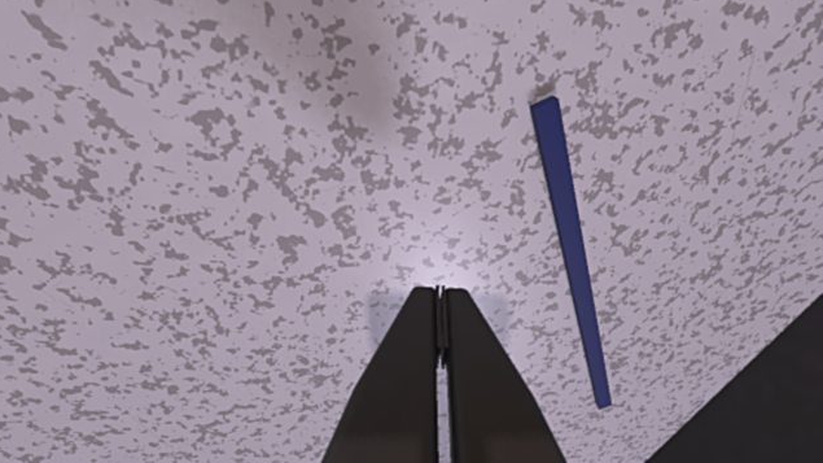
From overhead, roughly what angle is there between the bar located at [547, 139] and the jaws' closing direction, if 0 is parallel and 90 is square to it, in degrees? 66
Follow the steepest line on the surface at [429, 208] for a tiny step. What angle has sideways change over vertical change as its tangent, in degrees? 90
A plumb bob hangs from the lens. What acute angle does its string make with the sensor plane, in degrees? 54
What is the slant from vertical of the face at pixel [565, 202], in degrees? 90
